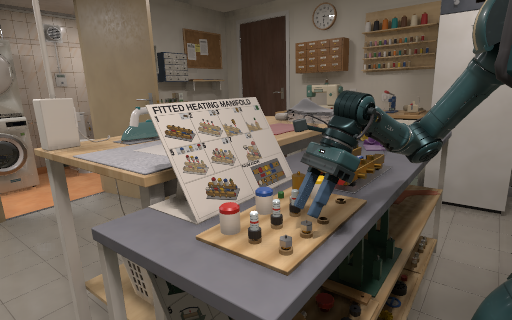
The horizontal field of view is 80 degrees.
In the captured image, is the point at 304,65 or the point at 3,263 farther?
the point at 304,65

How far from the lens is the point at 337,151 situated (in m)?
0.543

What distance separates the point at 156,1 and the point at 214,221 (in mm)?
3785

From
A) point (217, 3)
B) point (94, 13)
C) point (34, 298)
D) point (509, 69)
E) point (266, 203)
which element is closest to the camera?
point (509, 69)

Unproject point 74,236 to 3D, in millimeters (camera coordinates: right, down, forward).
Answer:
(-811, 342, 1375)

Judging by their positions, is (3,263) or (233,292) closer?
(233,292)

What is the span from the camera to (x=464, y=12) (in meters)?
2.404

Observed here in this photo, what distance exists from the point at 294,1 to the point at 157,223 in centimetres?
389.8

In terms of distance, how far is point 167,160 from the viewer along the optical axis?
0.951 m

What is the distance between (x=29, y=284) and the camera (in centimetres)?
183.3

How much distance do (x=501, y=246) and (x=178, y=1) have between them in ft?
13.646

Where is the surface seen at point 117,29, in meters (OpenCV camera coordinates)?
(-1.268, -1.195, 2.819)

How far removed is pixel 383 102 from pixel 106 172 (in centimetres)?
325.2

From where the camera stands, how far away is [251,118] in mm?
978

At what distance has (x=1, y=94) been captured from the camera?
342.9cm

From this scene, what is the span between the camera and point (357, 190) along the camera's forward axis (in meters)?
0.861

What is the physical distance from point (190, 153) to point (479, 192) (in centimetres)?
275.2

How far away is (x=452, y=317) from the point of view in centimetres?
146.6

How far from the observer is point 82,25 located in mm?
3022

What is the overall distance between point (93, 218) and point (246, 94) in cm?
275.5

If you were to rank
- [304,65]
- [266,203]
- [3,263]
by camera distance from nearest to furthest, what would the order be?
[266,203] < [3,263] < [304,65]

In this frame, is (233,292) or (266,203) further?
(266,203)

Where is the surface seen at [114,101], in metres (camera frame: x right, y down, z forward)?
(-1.400, -0.579, 3.047)
